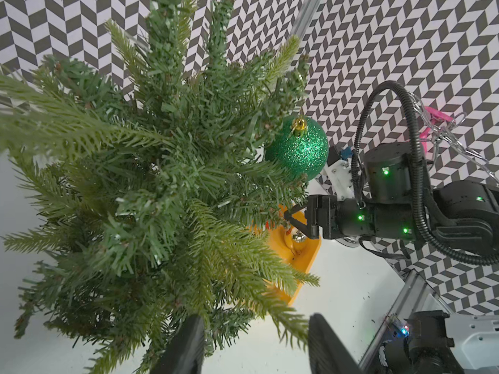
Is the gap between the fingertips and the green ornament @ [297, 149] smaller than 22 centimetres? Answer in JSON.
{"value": true}
